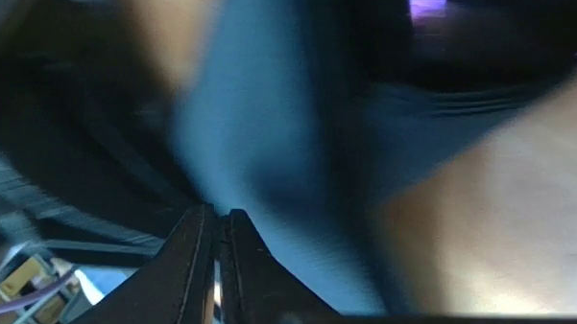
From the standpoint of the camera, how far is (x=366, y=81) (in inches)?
4.54

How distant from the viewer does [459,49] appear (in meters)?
0.10

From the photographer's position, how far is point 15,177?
0.478 ft

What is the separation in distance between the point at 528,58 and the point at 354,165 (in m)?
0.04

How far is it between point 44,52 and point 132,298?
0.280ft

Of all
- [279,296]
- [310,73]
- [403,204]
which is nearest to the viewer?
[279,296]

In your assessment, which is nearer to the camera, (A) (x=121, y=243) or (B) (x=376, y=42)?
(B) (x=376, y=42)

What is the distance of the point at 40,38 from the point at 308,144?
0.243 feet

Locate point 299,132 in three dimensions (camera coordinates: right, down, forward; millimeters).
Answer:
(2, -6, 128)

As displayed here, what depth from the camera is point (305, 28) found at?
0.361ft

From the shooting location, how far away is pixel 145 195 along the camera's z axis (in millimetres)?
183

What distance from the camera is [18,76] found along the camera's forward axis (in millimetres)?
146

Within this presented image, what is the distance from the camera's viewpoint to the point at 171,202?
0.19 metres

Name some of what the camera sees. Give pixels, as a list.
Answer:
- napkin [259,137]

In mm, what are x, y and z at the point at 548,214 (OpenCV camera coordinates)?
(45, 9, 114)

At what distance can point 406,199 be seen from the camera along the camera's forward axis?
5.66 inches

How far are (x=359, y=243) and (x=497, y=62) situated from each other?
0.06 meters

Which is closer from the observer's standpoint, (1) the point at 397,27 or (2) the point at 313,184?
(1) the point at 397,27
